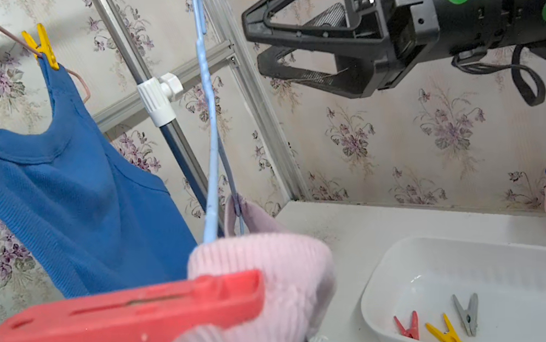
> How far is the spot at (426, 141) from me, looking through this camera, in centimetres?
Approx. 70.9 centimeters.
> the spot at (407, 219) further from lens than the spot at (438, 318)
Yep.
> Answer this for the image: the spot at (84, 7) closer to the camera than the spot at (213, 72)?
Yep.
